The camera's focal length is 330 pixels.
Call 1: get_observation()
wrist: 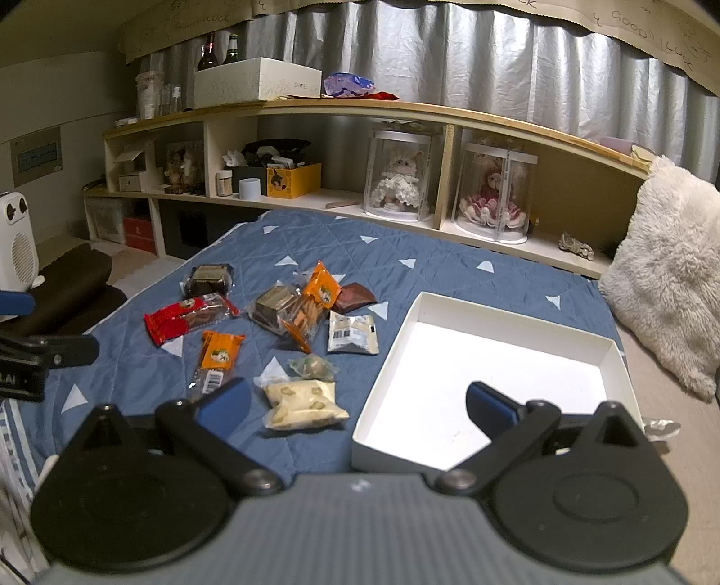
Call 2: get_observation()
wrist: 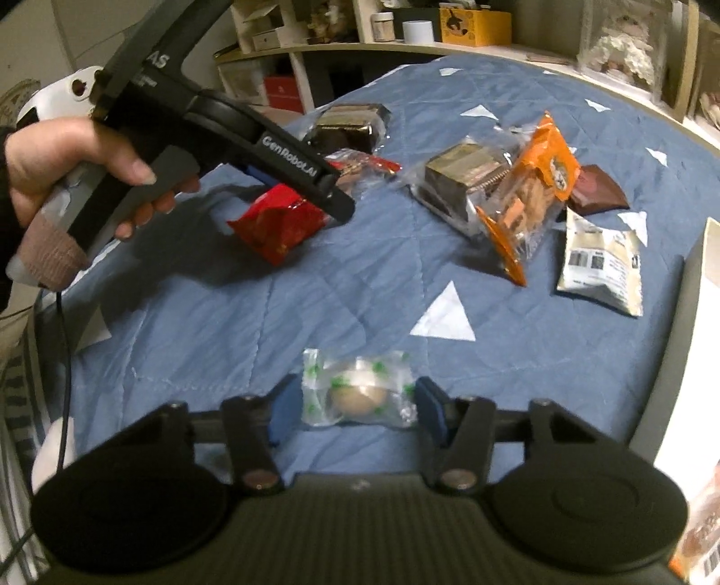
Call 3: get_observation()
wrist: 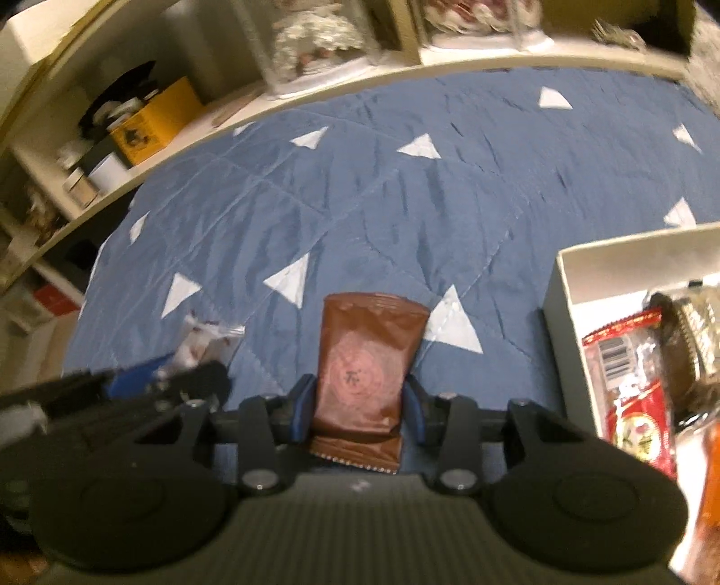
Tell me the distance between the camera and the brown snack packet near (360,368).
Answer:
Approx. 132 millimetres
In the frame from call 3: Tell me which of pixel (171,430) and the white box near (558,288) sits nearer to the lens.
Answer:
Pixel (171,430)
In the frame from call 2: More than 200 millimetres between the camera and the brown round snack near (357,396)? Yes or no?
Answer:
No
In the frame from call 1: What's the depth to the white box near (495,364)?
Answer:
Approx. 429 millimetres
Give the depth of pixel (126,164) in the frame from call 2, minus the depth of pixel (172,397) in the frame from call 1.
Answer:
-216 millimetres
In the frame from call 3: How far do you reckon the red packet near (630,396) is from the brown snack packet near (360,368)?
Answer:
Approx. 123 millimetres
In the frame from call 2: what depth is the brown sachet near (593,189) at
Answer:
Approx. 222 millimetres
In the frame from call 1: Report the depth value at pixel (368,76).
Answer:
Approx. 874 millimetres
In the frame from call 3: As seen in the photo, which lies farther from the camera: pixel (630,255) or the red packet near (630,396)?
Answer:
Pixel (630,255)
